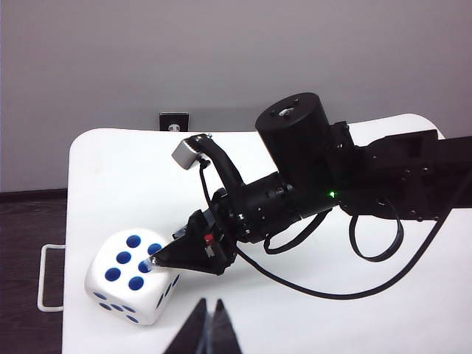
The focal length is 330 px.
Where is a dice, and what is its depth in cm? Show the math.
Position in the image: (133, 291)
Edges: (95, 255), (172, 292)
Span in pixels = √((172 − 95)² + (292 − 255)²) = 85 px
Physical span ≈ 9.3 cm
Distance from the camera = focal length × physical span ÷ span in pixels = 330 × 9.3 ÷ 85 = 36.1 cm
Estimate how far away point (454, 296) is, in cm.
49.1
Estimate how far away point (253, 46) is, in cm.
87.8
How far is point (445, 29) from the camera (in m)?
0.97
